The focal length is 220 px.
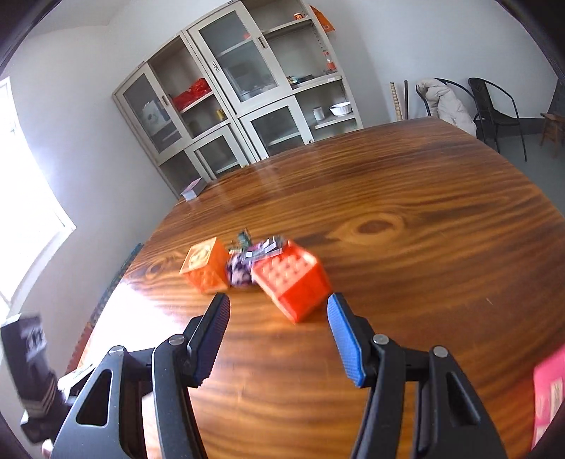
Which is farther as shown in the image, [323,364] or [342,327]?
[323,364]

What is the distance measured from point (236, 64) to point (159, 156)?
980 millimetres

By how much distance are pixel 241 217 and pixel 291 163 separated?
0.23 metres

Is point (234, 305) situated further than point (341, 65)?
No

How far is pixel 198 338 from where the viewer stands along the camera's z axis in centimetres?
7.9

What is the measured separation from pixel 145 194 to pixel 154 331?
1.55 m

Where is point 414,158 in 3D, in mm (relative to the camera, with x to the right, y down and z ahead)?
(263, -160, 338)

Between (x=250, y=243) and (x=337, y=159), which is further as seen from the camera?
(x=337, y=159)

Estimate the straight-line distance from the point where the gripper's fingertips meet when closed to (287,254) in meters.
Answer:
0.09

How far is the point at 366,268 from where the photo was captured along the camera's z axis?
22.2 centimetres

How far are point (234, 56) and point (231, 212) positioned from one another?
4.413 feet

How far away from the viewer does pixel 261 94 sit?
121.8 centimetres

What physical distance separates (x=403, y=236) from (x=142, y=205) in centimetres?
172.8

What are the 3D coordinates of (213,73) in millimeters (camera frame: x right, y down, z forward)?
(-435, -1132, 1109)

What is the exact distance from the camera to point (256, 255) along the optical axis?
233mm

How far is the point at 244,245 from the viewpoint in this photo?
12.60 inches

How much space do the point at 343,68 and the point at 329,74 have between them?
38.5 cm

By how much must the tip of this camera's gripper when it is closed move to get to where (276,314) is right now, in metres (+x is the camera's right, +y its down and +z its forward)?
(-0.002, 0.044, 0.101)

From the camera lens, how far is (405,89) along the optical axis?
1.11 m

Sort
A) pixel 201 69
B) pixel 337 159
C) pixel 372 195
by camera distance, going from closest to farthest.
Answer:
pixel 372 195 → pixel 337 159 → pixel 201 69

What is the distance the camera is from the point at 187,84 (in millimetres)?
1409

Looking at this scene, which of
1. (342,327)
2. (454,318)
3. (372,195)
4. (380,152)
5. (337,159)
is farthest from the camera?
(337,159)

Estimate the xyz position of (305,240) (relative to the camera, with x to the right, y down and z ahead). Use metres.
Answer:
(0.039, -0.001, 0.300)

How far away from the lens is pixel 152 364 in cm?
6.0

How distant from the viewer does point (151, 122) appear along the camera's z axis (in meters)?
1.40

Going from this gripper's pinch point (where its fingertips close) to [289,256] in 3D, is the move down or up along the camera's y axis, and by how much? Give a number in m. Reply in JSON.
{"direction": "up", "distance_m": 0.022}

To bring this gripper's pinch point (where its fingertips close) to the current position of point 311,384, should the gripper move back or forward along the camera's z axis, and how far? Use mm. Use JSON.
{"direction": "forward", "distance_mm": 27}
